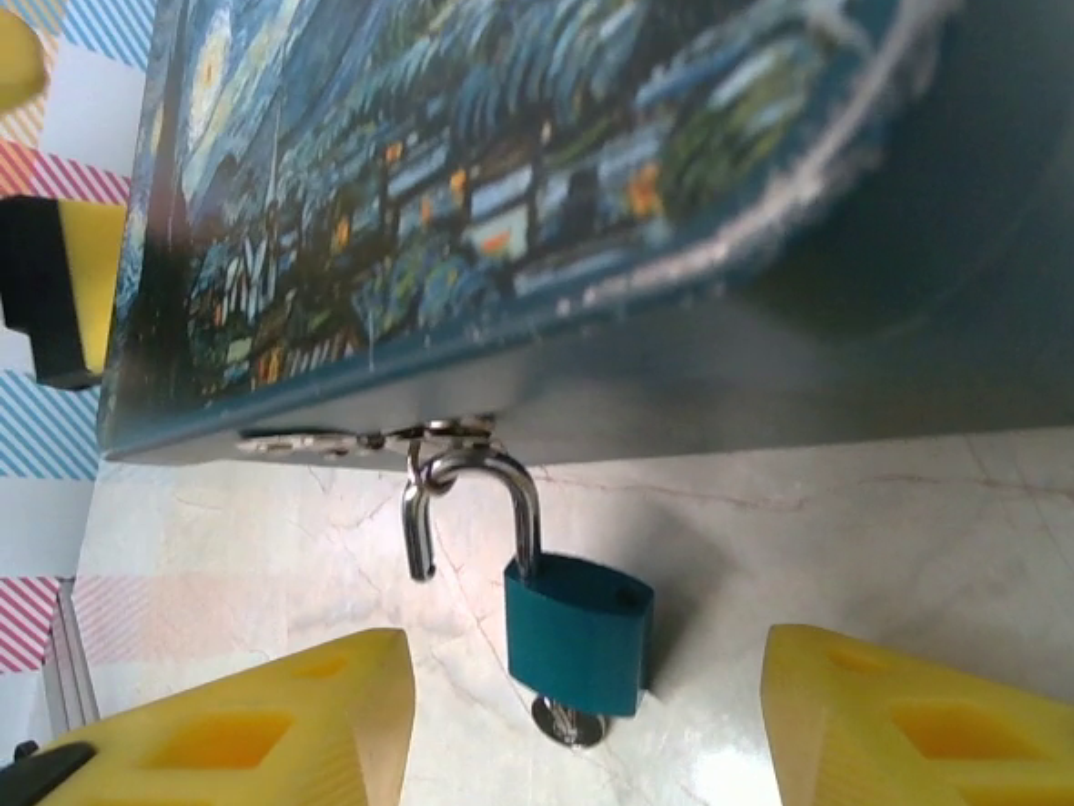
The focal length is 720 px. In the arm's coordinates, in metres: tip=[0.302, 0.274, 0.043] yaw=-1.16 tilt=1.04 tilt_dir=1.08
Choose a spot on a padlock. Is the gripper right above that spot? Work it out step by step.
Padlock: at (579, 632)
Spot straight below the gripper: (733, 649)
Error right in the image ≈ -0.013 m
Error up in the image ≈ 0.002 m
Image right, in the arm's axes = (cos(yaw), sin(yaw)) = (cos(-1.16), sin(-1.16)) = (0.399, -0.917)
Image up, in the arm's axes = (-sin(yaw), cos(yaw)) = (0.917, 0.399)
Move = error right · image right + error up · image up = -0.013 · (0.399, -0.917) + 0.002 · (0.917, 0.399) = (-0.003, 0.013) m
New position = tip + move = (0.302, 0.274) + (-0.003, 0.013) = (0.299, 0.287) m
Distance to move = √((-0.003)² + 0.013²) = 0.013 m
Lined up (within 0.02 m)? 0.013 < 0.02, so yes
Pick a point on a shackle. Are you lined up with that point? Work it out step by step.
Shackle: at (525, 519)
Spot straight below the gripper: (733, 649)
Error right in the image ≈ -0.016 m
Error up in the image ≈ 0.020 m
Image right, in the arm's axes = (cos(yaw), sin(yaw)) = (cos(-1.16), sin(-1.16)) = (0.399, -0.917)
Image up, in the arm's axes = (-sin(yaw), cos(yaw)) = (0.917, 0.399)
Move = error right · image right + error up · image up = -0.016 · (0.399, -0.917) + 0.020 · (0.917, 0.399) = (0.012, 0.023) m
New position = tip + move = (0.302, 0.274) + (0.012, 0.023) = (0.314, 0.297) m
Distance to move = √(0.012² + 0.023²) = 0.026 m
Lined up (within 0.02 m)? 0.026 ≥ 0.02, so no
